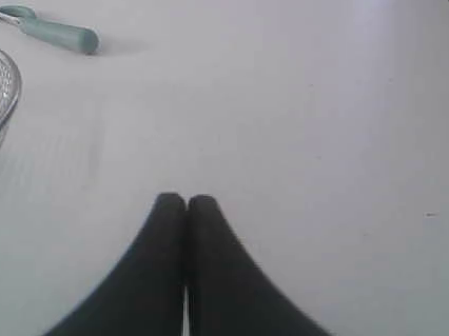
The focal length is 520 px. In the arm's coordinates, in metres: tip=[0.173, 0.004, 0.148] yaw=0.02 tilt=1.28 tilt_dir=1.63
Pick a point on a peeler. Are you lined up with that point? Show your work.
Peeler: at (47, 30)
Spot straight below the gripper: below the image
Gap right in the image ≈ -0.153 m
Gap up in the image ≈ 0.378 m
Image right, in the arm's axes = (cos(yaw), sin(yaw)) = (cos(0.02), sin(0.02)) = (1.000, 0.020)
Image up, in the arm's axes = (-sin(yaw), cos(yaw)) = (-0.020, 1.000)
Move = gap right × image right + gap up × image up = -0.153 × (1.000, 0.020) + 0.378 × (-0.020, 1.000) = (-0.161, 0.375) m
Goal = tip + move = (0.173, 0.004) + (-0.161, 0.375) = (0.012, 0.379) m
Length of the move = √((-0.161)² + 0.375²) = 0.408 m
Lined up (within 0.02 m)? 0.408 ≥ 0.02, so no
